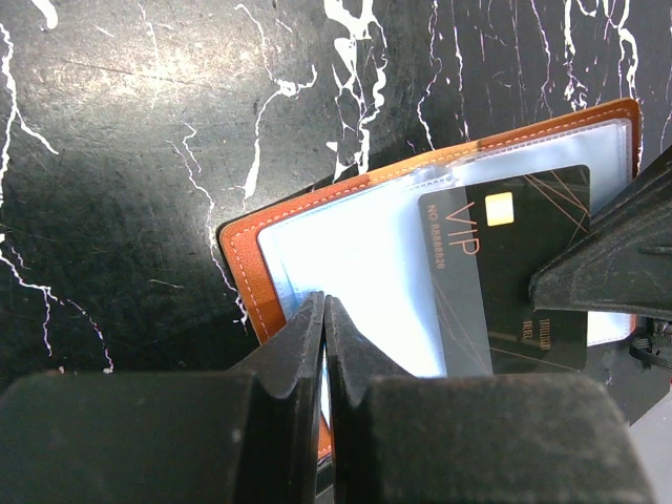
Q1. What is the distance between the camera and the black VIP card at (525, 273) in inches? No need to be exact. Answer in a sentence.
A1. It's 6 in away.

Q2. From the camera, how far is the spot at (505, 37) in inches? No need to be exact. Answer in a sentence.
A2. Its depth is about 7 in.

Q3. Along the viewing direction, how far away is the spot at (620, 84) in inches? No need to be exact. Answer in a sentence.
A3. It's roughly 9 in from the lens.

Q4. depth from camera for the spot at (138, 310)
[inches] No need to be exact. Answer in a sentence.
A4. The spot at (138, 310) sits about 5 in away.

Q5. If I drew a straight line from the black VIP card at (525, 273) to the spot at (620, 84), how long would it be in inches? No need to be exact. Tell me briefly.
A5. ~6 in

